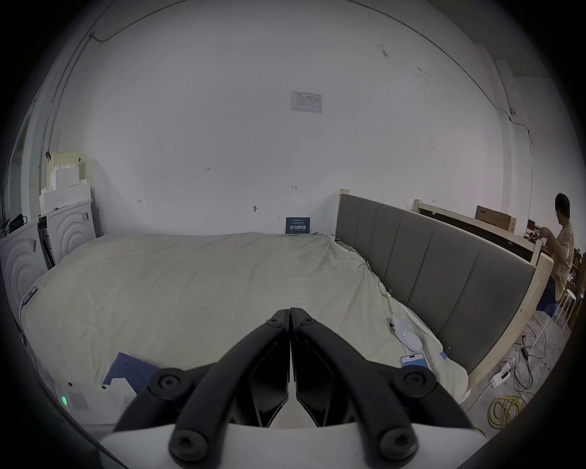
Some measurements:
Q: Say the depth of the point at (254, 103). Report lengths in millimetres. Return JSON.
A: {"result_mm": 957}
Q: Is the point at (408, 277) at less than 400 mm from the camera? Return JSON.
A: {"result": false}
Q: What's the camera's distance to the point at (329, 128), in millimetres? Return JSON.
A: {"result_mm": 1086}
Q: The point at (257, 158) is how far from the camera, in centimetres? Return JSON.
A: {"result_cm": 109.1}
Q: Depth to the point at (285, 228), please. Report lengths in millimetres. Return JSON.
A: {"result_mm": 1272}
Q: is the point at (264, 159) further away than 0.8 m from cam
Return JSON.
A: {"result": true}
